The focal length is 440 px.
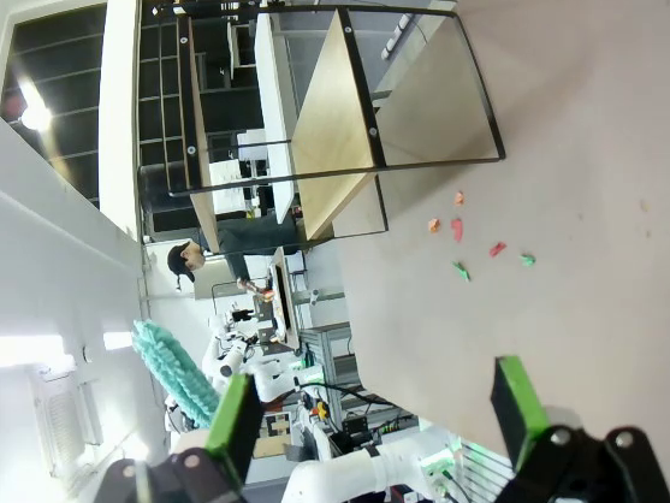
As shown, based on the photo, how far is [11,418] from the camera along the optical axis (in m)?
1.924

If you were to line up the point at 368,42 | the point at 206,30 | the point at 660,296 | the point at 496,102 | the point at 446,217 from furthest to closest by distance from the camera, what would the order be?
the point at 206,30, the point at 368,42, the point at 446,217, the point at 496,102, the point at 660,296

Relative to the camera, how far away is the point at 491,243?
51.3 cm

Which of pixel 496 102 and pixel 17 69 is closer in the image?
pixel 496 102

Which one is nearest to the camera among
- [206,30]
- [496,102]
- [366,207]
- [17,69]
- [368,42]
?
[496,102]

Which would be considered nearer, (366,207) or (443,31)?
(443,31)

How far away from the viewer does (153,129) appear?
514.2 centimetres

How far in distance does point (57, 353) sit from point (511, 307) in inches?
127.44

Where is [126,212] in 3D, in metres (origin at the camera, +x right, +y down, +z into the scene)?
(-2.445, -0.465, 4.759)

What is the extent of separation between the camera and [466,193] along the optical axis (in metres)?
0.554

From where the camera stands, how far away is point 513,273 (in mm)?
477

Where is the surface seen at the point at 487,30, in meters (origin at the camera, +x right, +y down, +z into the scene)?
(0.178, -0.254, 0.443)

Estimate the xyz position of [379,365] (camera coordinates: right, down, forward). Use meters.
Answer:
(0.106, 0.267, 1.004)

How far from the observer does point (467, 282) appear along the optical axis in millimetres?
580

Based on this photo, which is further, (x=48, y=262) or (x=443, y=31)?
(x=48, y=262)

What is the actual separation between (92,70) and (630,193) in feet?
19.274

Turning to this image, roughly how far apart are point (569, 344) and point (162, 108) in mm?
5746

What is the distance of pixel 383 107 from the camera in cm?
78.2

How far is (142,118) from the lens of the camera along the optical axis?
16.769 ft

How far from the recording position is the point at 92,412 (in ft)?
10.006

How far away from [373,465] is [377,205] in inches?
22.97

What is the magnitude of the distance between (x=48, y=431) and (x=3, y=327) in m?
0.779

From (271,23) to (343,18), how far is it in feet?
5.899
